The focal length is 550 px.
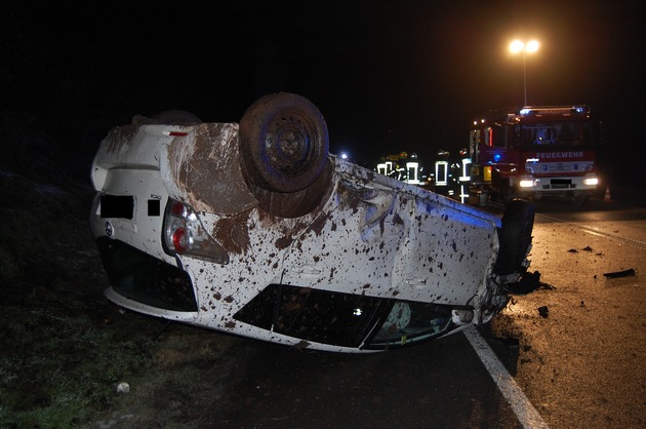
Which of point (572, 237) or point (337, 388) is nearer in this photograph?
point (337, 388)

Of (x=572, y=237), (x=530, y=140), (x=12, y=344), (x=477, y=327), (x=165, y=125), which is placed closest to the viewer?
(x=165, y=125)

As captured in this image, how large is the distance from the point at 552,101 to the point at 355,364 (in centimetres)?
3702

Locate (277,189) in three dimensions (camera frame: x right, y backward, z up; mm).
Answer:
(-252, -3020, 139)

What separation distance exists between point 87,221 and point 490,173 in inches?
510

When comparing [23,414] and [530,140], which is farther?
[530,140]

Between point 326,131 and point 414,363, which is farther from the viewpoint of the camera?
point 414,363

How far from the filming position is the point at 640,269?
6969mm

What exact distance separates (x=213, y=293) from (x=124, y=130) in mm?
1271

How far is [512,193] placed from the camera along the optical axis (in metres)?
16.1

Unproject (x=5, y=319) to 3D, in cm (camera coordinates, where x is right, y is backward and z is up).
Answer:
(-257, -443, -85)

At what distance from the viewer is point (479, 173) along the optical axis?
18.2m

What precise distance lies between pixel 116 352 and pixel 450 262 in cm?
263

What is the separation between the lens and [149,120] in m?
3.71

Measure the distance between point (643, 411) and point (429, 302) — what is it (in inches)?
57.2

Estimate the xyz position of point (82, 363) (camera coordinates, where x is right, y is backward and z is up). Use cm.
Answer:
(-171, -390, -106)

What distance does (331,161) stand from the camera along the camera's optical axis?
11.0ft

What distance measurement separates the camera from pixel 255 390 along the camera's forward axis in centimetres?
369

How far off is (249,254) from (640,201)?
56.8ft

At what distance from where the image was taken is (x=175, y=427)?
3.20 metres

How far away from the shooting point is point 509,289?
15.3ft

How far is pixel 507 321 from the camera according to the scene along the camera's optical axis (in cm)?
505

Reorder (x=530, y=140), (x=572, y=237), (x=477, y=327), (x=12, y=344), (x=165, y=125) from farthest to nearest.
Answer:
(x=530, y=140) → (x=572, y=237) → (x=477, y=327) → (x=12, y=344) → (x=165, y=125)
